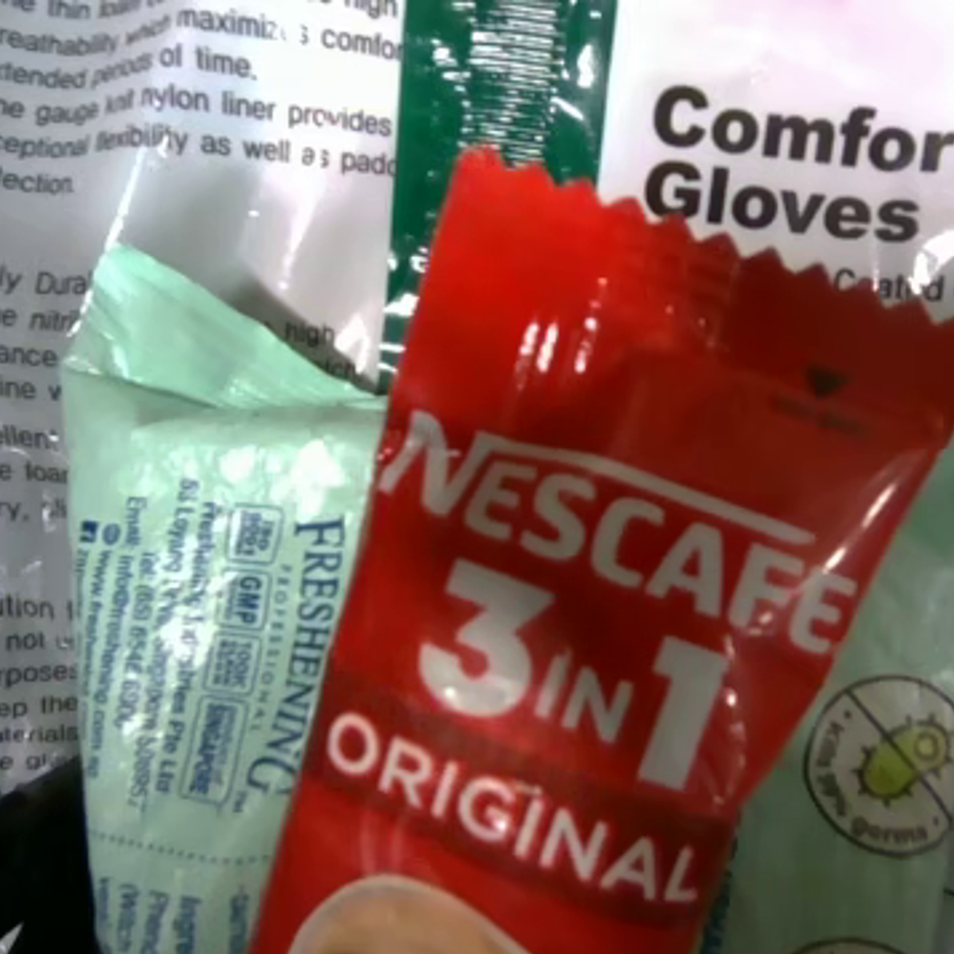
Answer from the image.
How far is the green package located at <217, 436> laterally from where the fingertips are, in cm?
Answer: 3.0 left
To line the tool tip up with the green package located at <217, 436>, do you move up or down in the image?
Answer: up
